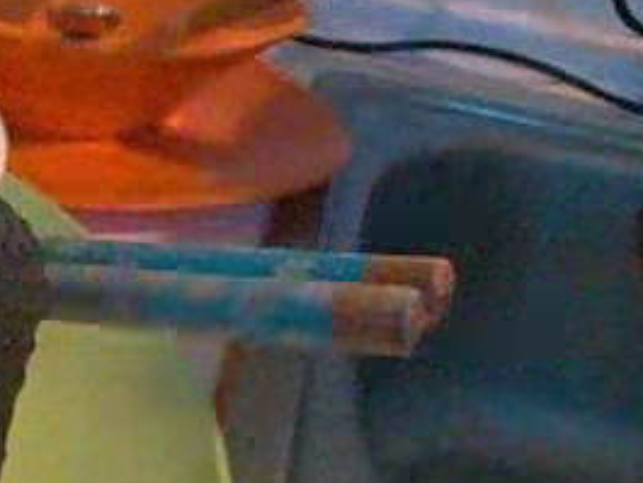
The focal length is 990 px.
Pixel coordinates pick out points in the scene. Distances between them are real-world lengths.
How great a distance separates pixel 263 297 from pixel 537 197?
40.5 centimetres

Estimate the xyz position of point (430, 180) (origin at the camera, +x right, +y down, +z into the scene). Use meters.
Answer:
(0.051, -0.029, 0.463)

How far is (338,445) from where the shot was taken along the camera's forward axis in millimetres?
252

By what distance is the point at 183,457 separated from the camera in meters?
0.212

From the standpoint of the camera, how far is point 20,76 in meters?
0.330

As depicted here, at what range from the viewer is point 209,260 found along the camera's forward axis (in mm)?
108

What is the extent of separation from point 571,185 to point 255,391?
0.275m

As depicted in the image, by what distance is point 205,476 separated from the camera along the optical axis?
0.208m

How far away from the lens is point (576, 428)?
537mm

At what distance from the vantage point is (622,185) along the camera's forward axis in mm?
492

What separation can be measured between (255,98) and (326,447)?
221 millimetres

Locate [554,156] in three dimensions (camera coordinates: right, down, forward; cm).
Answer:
(11.3, -4.2, 48.6)

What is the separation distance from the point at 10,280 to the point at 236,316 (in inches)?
0.92

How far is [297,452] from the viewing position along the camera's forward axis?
0.803ft

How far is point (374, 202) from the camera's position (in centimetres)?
41.7

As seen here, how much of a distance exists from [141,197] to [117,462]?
149 mm

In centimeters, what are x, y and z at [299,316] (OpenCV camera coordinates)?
(-0.2, 0.7, 10.0)
